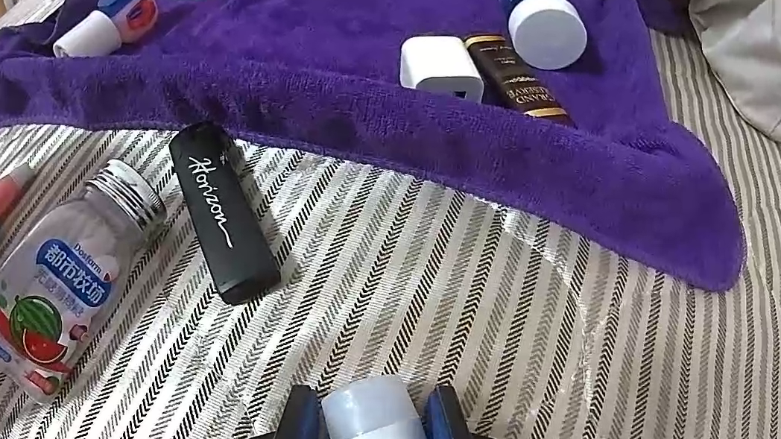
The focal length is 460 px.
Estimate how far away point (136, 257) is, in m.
0.151
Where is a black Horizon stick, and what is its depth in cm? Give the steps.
Location: (224, 216)
Opposite edges: (193, 224), (250, 202)
Span in pixels = √((250 − 193)² + (224 − 202)²) = 61 px
True span ≈ 2.1 cm
Depth = focal length × true span ÷ span in pixels = 460 × 2.1 ÷ 61 = 15.8 cm
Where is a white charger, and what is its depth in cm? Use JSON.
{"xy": [440, 67], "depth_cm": 15.1}
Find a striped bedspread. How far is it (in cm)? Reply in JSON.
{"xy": [586, 372], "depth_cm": 12.9}
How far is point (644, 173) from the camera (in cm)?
12.1
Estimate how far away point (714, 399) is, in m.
0.121
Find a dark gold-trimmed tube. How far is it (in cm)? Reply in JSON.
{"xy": [519, 89], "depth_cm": 16.9}
